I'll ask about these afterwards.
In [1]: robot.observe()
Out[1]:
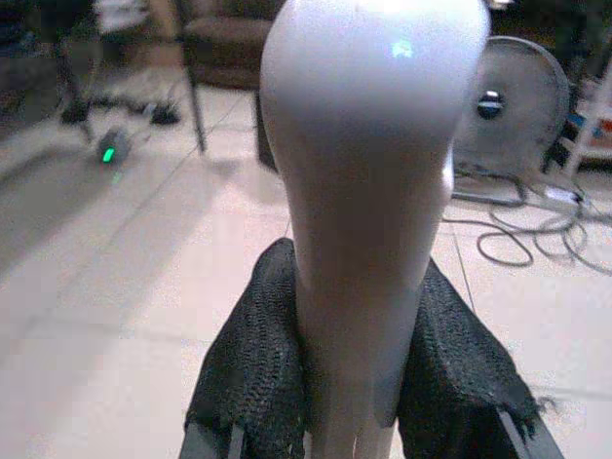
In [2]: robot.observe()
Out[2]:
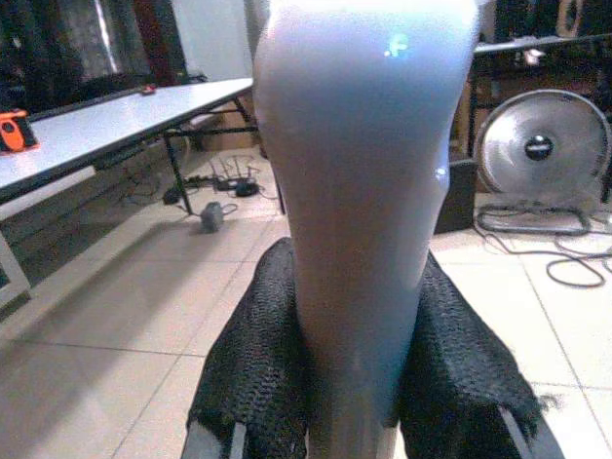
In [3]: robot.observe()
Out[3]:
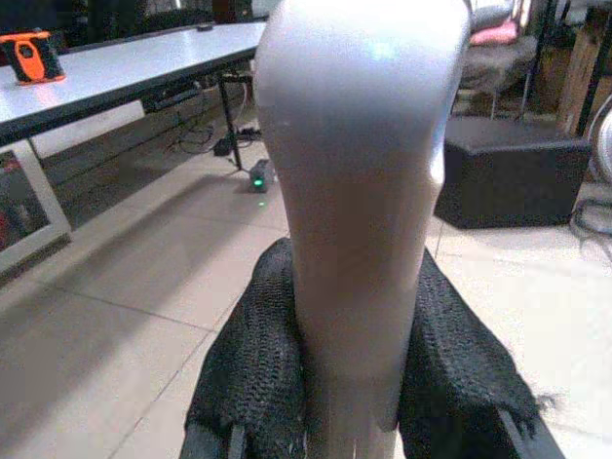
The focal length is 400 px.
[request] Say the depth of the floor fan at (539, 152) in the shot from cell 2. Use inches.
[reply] ~54.1 inches
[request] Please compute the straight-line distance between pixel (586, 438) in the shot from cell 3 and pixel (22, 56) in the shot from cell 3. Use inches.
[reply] ~49.3 inches
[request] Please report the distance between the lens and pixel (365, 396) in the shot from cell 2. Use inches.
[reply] ~2.6 inches
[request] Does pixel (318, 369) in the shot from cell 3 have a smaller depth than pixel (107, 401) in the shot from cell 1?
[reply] Yes
